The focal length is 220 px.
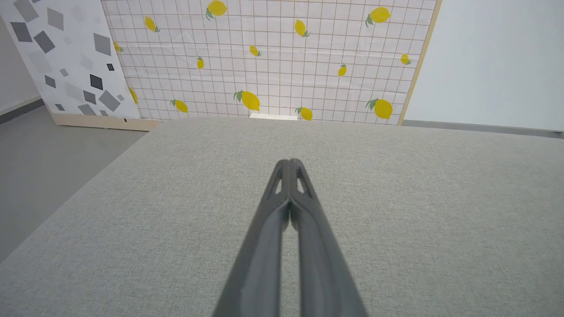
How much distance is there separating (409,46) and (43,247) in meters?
1.06

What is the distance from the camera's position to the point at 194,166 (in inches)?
13.18

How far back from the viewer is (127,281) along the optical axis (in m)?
0.20

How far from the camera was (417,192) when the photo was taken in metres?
0.28

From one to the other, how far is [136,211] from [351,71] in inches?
33.62

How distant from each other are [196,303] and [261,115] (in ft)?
2.84

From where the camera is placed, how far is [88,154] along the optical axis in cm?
98.0

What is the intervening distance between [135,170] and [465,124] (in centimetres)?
146.0

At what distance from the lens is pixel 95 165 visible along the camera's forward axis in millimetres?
922

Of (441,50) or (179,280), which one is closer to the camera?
(179,280)

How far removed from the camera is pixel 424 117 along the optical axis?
1.12 meters

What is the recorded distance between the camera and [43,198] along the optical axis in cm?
76.6

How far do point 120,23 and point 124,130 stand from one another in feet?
1.77

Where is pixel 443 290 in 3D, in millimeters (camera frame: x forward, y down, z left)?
(186, 127, -148)

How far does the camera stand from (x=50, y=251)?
8.86 inches

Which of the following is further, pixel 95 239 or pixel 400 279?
pixel 95 239

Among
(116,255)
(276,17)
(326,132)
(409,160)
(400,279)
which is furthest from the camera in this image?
(276,17)

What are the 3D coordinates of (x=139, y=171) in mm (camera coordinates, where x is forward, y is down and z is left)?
(334, 33, 220)

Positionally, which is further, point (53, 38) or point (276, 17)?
point (53, 38)

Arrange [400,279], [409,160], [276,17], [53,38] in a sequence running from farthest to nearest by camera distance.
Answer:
[53,38], [276,17], [409,160], [400,279]

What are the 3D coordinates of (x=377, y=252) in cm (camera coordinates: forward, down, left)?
(21.4, 10.3, -9.8)

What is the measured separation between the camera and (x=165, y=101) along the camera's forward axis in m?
1.02

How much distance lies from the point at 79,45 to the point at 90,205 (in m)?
1.02
